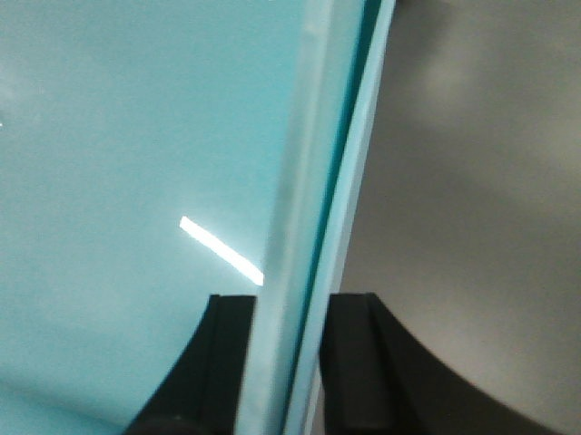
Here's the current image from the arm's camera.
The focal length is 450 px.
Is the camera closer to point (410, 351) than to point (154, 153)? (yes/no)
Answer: Yes
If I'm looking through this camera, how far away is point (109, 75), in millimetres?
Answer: About 211 millimetres from the camera.
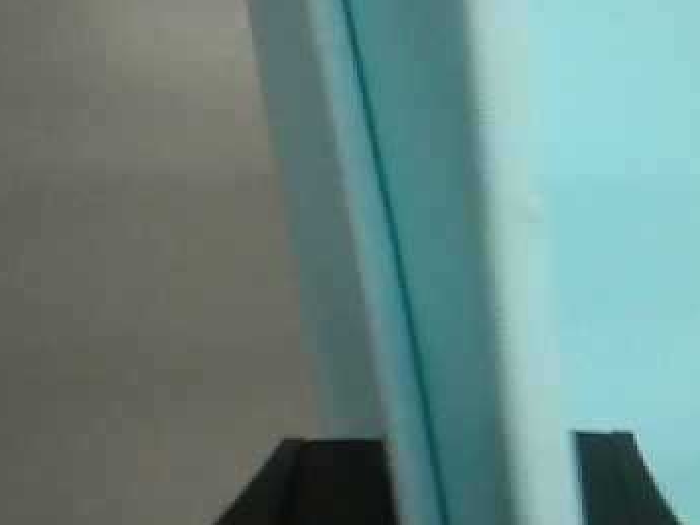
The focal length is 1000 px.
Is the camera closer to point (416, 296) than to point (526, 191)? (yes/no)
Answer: No
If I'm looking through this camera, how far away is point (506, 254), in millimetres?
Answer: About 73 millimetres from the camera.
